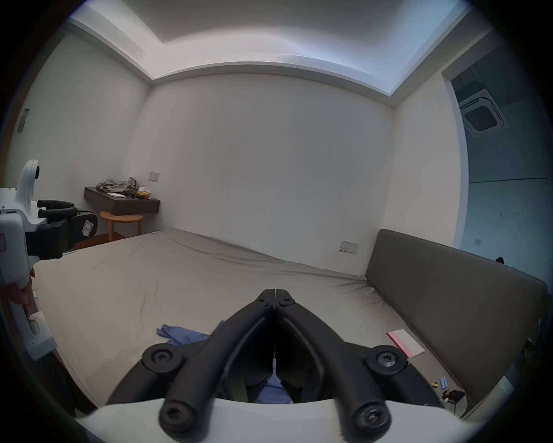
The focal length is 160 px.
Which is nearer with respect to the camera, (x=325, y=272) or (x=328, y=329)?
(x=328, y=329)

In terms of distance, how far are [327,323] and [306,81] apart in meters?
2.050

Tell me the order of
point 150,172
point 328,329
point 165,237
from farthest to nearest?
point 150,172
point 165,237
point 328,329

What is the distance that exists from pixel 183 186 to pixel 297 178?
1.141m

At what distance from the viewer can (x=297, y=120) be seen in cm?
134.2

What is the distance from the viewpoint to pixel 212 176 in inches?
56.99

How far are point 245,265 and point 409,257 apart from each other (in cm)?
115.1

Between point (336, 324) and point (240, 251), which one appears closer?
point (336, 324)

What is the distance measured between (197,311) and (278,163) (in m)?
1.267

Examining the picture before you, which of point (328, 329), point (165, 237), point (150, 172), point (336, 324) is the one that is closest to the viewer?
point (328, 329)

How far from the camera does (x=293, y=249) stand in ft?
4.744

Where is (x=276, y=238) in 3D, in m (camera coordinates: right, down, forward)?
(0.002, 0.148, 1.449)

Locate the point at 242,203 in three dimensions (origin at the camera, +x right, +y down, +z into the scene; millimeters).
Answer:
(-310, -162, 1448)

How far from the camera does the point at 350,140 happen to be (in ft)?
4.329

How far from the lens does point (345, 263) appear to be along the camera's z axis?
1417mm

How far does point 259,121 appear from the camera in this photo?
136.7 cm

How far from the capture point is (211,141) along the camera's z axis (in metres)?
1.417

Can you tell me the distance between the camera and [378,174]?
4.346ft

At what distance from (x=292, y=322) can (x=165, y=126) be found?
2.231m

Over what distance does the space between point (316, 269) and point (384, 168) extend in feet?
3.853

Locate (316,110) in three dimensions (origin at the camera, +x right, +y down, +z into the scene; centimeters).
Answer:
(38.3, -106.9, 131.6)

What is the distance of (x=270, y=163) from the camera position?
4.590 ft

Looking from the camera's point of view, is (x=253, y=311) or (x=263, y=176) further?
(x=263, y=176)
